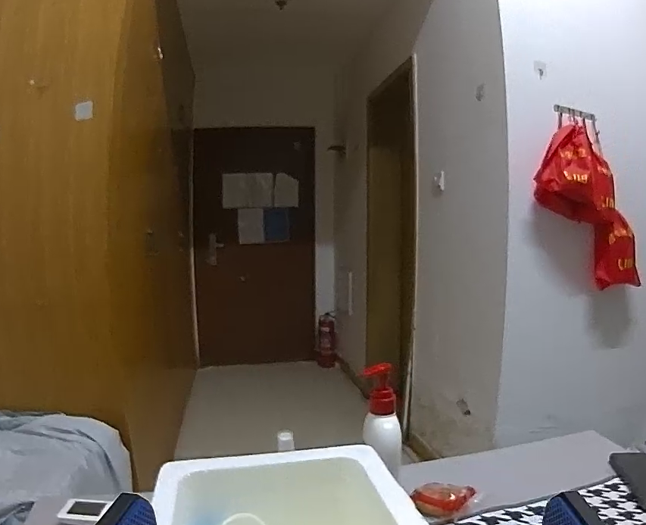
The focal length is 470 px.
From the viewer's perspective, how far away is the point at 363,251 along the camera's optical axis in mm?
3160

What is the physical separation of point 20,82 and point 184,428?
2102 mm

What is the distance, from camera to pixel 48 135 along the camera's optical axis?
128.5cm

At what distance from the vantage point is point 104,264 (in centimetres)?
134.3

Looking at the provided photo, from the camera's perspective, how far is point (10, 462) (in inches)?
40.53

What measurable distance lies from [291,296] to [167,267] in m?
1.633

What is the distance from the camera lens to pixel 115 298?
140.2 centimetres

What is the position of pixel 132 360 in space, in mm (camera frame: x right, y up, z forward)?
(-697, -329, 1569)

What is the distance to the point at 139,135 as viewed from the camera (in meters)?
1.756

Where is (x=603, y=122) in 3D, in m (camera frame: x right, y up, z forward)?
(1.053, 0.599, 1.521)

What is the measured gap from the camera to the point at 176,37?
253.3 centimetres

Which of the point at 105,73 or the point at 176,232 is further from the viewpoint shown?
the point at 176,232

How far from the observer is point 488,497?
1.728ft

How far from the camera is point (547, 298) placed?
1498 mm

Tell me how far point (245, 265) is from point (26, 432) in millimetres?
2795

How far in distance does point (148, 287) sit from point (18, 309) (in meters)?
0.709

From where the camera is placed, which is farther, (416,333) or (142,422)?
(416,333)

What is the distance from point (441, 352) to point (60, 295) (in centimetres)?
153.6

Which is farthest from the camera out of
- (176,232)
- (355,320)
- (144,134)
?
(355,320)

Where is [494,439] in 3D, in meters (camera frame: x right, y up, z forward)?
(0.614, -0.613, 1.497)

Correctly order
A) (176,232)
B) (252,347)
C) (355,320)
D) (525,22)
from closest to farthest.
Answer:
1. (525,22)
2. (176,232)
3. (355,320)
4. (252,347)

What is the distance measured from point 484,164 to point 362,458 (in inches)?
58.40

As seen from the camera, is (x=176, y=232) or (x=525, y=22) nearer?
(x=525, y=22)
